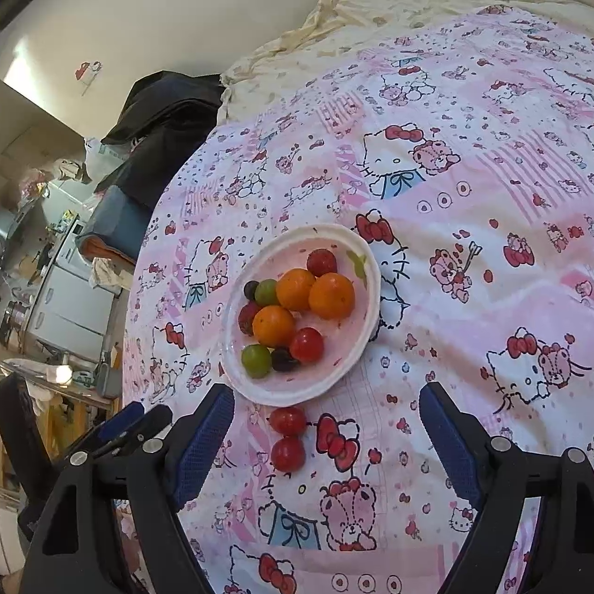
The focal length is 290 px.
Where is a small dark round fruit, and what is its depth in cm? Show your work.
Location: (320, 262)
Opposite edges: (306, 265), (335, 258)
Size in the image = sqrt((335 - 306)^2 + (265 - 258)^2) = 30 px
Real size ≈ 3.0 cm
Distance = focal length * real size / size in the image = 290 * 3.0 / 30 = 29.0 cm
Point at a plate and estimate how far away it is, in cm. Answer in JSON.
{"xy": [347, 336], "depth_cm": 26.6}
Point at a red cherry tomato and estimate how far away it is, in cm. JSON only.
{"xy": [287, 454], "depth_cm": 22.3}
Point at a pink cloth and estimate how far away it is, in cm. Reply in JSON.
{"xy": [523, 182], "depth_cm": 19.5}
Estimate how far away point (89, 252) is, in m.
0.474
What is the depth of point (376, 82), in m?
0.388
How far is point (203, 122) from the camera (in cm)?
90.1
